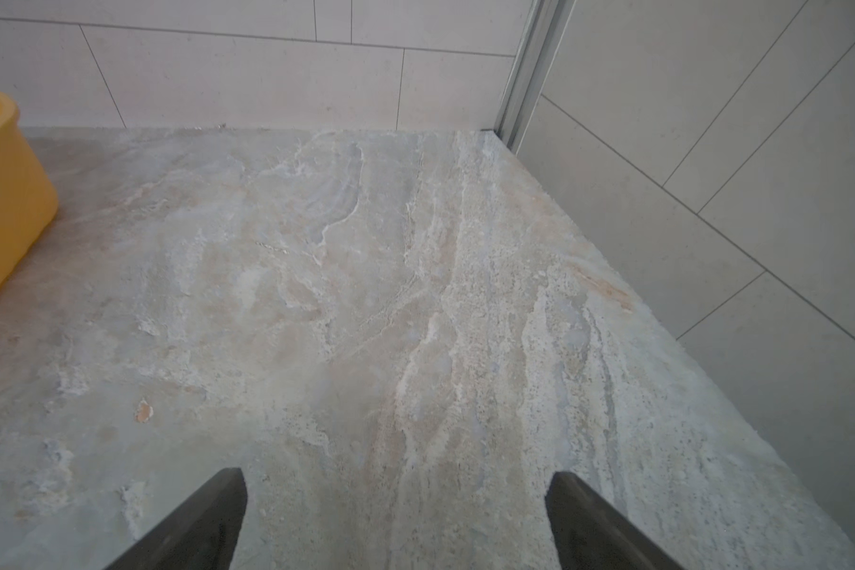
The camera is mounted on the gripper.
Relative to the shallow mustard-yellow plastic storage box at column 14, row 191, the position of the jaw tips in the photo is lower.
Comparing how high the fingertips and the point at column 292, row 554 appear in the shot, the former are higher.
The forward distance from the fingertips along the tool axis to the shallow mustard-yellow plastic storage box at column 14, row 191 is 6 in.
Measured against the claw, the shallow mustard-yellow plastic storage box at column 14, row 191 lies left.
